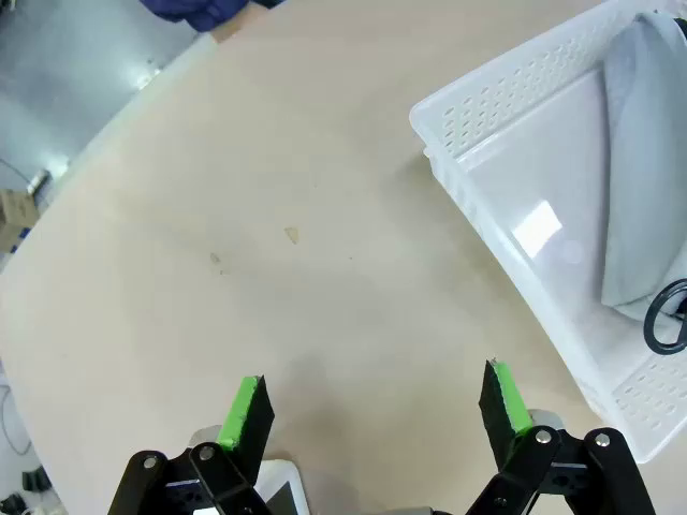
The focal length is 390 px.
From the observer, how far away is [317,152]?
0.27 m

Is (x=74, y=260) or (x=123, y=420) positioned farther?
(x=74, y=260)

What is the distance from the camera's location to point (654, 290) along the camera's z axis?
0.21 metres

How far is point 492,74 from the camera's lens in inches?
6.86

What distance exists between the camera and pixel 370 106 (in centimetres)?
26.4

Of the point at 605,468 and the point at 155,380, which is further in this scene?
the point at 155,380

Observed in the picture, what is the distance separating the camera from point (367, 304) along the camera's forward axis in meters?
0.25

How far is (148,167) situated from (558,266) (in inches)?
12.71

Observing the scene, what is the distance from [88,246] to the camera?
299mm

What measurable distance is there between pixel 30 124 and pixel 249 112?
3.944 feet

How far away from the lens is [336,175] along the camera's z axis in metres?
0.26

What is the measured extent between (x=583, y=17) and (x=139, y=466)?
0.30 meters

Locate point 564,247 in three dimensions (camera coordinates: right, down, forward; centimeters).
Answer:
(14.4, -1.1, 22.6)

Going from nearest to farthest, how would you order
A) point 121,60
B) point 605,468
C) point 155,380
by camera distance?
1. point 605,468
2. point 155,380
3. point 121,60

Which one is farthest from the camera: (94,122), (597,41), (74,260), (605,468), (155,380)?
(94,122)

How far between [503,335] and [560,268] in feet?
0.19

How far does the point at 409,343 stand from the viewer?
239mm

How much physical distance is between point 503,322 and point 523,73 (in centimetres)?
15.1

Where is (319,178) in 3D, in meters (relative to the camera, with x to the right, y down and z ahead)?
(-0.017, -0.059, 0.264)

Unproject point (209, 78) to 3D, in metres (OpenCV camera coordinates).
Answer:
(-0.115, -0.159, 0.296)

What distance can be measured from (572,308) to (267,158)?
0.23 meters

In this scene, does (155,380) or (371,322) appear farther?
(155,380)

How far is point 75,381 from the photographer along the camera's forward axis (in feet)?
0.93
